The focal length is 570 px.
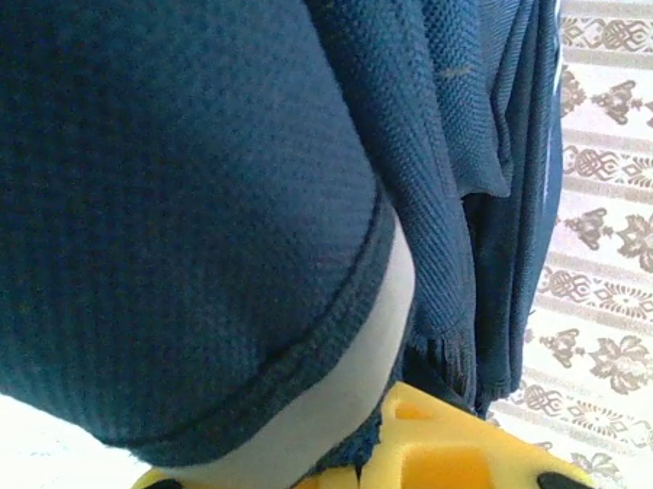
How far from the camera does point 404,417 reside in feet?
0.261

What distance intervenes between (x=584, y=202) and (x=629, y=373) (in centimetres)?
19.1

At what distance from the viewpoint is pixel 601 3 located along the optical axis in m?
0.582

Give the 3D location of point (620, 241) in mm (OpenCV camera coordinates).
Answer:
(317, -3, 597)

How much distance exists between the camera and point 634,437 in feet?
1.999

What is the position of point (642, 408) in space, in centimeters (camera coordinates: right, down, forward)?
(33.9, 17.6, 60.3)

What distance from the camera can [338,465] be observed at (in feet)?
0.213

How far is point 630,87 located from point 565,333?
10.94 inches

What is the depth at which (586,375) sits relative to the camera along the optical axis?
62.9 cm

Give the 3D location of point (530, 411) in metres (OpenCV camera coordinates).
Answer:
(0.239, 0.195, 0.665)

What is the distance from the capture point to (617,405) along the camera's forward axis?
0.616 m

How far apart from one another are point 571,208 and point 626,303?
11.8cm

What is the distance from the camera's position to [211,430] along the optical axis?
0.055 m

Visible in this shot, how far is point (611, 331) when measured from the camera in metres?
0.612

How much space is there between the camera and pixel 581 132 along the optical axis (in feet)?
1.981
